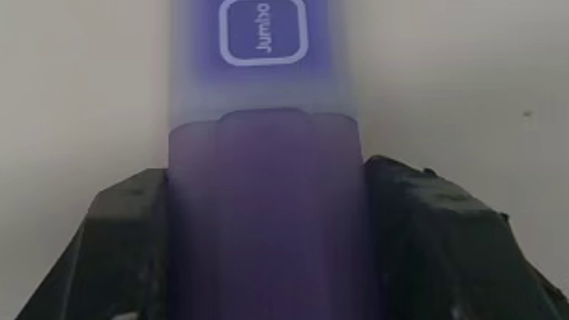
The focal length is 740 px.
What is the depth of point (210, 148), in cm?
9.2
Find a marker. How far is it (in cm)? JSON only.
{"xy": [276, 319], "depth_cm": 8.1}
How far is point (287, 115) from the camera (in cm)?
9.2
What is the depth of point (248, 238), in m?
0.085
